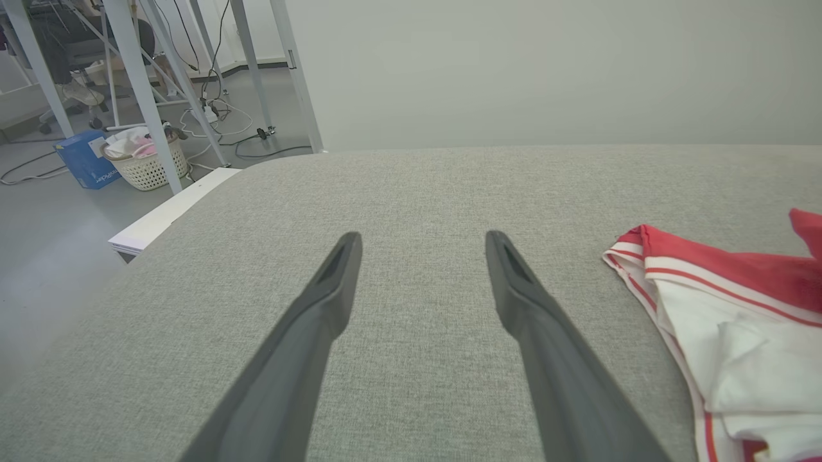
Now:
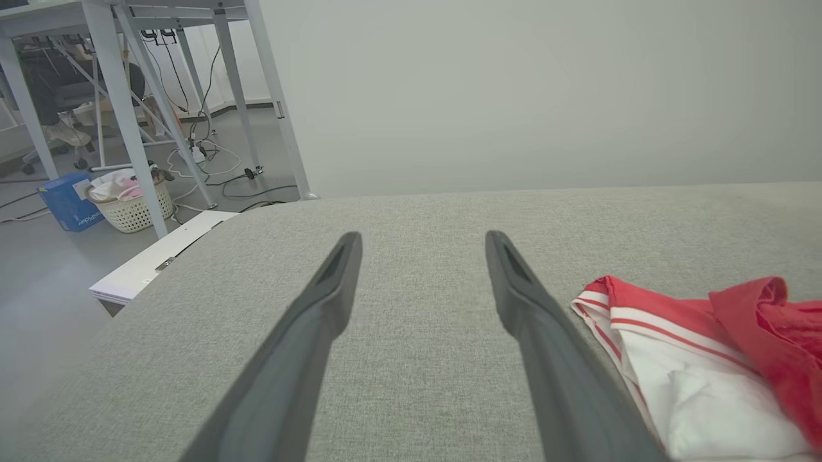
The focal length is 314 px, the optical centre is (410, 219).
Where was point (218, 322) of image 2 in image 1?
[233, 265]
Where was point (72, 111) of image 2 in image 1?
[84, 70]
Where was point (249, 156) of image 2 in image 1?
[261, 116]
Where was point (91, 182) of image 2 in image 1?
[106, 140]
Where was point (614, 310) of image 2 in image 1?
[649, 260]
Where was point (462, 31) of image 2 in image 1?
out of view
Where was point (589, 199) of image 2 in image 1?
[621, 154]
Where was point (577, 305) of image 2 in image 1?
[608, 256]
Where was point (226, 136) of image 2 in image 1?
[238, 97]
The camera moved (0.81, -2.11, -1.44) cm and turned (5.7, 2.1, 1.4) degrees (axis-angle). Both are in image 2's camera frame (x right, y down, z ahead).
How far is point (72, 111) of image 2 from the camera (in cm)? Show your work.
Match in image 1: (84, 70)
Lens distortion: too large to triangulate
Estimated depth ≈ 201.2 cm
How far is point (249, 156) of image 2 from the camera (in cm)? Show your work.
Match in image 1: (261, 116)
Lens distortion: small
Without the rotation = (261, 116) rotated by (-5.7, -2.1, -1.4) degrees = (249, 152)
Shift in y = 152 − 156 = -4 px, too small to triangulate
Estimated depth ≈ 180.5 cm
